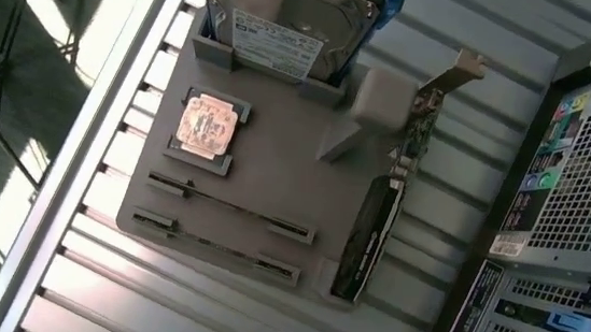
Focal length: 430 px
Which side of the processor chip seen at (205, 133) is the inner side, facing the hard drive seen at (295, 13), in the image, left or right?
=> right
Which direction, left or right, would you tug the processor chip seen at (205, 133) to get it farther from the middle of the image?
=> left
